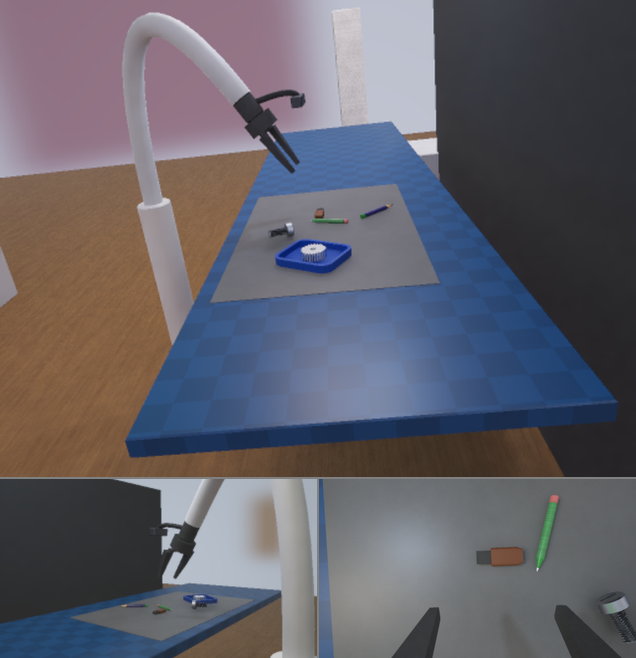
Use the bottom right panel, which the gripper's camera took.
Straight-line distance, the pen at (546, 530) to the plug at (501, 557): 6.1 centimetres.
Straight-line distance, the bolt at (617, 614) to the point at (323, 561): 34.6 centimetres.
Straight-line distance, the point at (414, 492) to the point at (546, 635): 23.2 centimetres.
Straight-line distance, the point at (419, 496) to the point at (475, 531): 8.0 centimetres.
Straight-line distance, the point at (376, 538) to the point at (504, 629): 18.9 centimetres.
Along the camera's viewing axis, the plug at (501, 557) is 24.1 centimetres out.
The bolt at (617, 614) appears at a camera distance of 22.6 centimetres.
